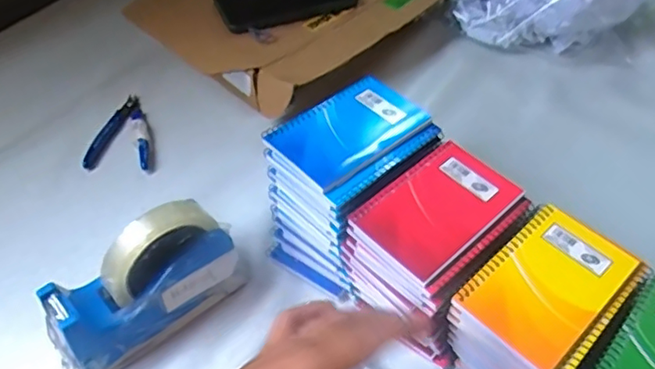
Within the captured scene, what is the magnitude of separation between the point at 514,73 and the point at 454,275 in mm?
397

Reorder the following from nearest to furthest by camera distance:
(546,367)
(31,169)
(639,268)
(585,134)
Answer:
(546,367)
(639,268)
(31,169)
(585,134)

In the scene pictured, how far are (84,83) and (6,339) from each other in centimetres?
33.4

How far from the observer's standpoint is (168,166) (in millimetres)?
647

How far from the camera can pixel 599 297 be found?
424 millimetres

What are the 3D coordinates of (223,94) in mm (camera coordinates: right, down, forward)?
(-125, -108, 697)

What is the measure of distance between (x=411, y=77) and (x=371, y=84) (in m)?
0.20

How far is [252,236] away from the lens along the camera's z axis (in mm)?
577

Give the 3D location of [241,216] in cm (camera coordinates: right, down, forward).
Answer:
(-8.9, 3.4, 60.1)

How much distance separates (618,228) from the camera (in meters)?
0.65

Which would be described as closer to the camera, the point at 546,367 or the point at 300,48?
the point at 546,367

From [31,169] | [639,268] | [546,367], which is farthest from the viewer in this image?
[31,169]

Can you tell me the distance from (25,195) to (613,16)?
2.406 ft

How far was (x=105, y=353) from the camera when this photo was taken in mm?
471

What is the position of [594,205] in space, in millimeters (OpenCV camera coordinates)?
(304, 24, 662)

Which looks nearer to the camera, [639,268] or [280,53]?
[639,268]

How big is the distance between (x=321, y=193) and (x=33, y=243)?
0.31m

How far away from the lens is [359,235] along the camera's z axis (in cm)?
46.7

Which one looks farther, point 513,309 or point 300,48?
point 300,48

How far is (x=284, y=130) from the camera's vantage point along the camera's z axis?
0.51m

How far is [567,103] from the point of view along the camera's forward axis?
722mm

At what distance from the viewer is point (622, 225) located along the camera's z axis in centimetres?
64.7

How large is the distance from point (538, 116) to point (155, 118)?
464mm
